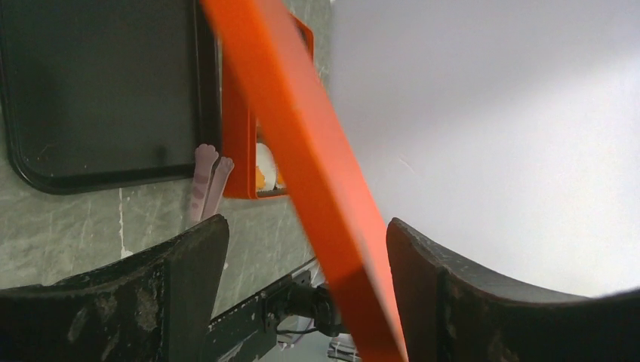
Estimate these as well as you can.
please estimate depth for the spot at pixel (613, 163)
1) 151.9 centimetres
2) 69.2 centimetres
2
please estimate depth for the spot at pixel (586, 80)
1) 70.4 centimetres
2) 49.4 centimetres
1
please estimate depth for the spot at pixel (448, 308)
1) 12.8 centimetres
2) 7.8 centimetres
2
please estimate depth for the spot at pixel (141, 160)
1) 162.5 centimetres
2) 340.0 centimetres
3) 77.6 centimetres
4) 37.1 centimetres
4
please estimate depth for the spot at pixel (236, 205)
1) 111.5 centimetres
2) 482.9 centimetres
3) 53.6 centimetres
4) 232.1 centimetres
3
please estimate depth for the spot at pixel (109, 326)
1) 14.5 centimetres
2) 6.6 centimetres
2
